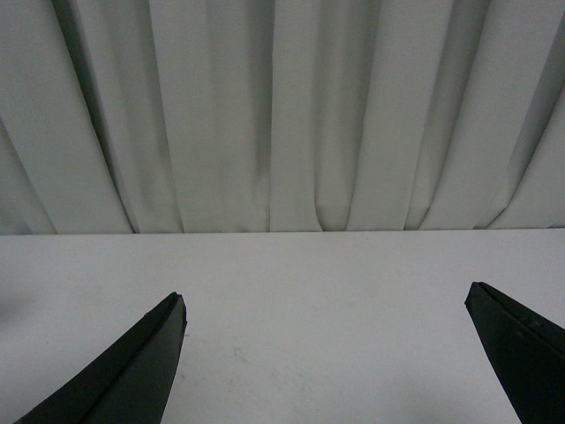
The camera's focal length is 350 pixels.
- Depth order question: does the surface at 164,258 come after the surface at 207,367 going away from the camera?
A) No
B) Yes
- B) Yes
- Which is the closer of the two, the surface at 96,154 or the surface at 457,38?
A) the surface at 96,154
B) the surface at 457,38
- B) the surface at 457,38
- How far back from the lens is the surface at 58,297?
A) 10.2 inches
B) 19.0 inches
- B) 19.0 inches
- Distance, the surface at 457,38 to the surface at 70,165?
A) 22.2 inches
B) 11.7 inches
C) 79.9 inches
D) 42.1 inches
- A) 22.2 inches
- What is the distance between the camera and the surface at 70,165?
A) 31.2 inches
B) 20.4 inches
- B) 20.4 inches
